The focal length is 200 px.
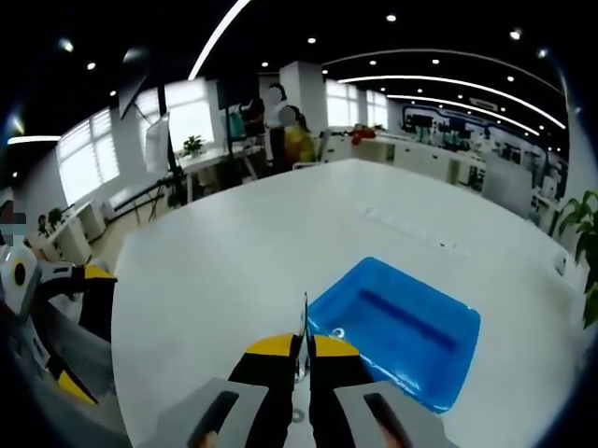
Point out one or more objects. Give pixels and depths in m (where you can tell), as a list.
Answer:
- tweezers (305,322)
- container (403,328): 0.199 m

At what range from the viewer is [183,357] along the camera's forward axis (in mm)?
175

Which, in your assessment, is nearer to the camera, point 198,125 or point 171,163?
point 171,163

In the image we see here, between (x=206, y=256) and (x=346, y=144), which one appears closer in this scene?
(x=206, y=256)

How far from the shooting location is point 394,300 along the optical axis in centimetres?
22.2

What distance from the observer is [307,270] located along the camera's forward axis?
306 millimetres

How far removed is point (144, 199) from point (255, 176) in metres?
2.984

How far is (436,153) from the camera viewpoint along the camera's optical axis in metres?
1.829

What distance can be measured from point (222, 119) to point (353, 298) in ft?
6.688

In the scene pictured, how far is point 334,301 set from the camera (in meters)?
0.209

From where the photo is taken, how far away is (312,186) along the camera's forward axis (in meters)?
0.647

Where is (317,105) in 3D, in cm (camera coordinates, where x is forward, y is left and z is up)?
(347.0, -32.4, 278.0)

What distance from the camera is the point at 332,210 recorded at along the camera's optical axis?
0.480 metres

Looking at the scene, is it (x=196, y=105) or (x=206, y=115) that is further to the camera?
(x=206, y=115)

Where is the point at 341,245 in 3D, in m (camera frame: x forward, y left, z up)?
(0.354, -0.072, -0.014)

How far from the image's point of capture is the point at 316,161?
200.0cm

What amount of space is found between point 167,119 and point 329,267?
738 mm

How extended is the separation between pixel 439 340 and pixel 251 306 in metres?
0.248
